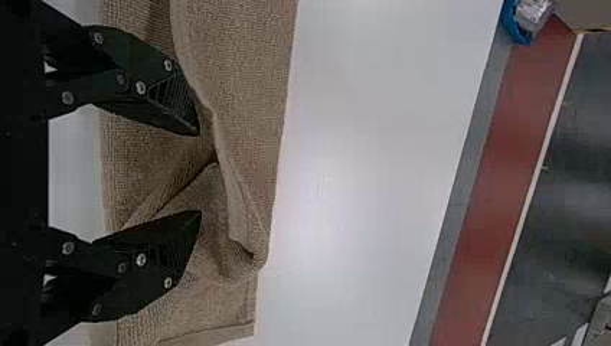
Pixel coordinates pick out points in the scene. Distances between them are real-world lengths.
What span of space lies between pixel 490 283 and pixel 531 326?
146.8cm

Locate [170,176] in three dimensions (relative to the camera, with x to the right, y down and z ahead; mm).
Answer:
(-101, 3, 225)

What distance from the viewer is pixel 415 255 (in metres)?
0.422

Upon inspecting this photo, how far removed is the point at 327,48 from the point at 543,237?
3533 millimetres

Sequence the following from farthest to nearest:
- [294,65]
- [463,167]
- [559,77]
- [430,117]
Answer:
[559,77]
[463,167]
[430,117]
[294,65]

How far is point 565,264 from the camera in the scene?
11.497ft

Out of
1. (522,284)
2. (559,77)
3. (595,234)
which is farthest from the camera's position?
(595,234)

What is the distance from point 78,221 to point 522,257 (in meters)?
3.350

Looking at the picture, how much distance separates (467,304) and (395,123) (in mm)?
2550

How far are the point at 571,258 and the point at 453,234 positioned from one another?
2.706 m

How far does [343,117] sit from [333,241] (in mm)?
131

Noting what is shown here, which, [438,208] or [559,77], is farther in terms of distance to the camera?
[559,77]

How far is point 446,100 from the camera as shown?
38.1 centimetres

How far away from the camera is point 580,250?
3677 millimetres

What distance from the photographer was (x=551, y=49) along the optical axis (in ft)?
7.023

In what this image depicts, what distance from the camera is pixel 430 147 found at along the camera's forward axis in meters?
0.387

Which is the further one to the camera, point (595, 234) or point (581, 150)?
point (595, 234)

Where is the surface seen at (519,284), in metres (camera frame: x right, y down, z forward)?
(1.940, 1.048, 2.874)

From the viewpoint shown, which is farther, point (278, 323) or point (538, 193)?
point (538, 193)

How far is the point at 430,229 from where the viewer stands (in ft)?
1.400

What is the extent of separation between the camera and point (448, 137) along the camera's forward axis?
40.2 centimetres

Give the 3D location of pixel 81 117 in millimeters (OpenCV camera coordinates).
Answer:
(-146, -35, 198)

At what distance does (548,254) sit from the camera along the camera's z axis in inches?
123.09
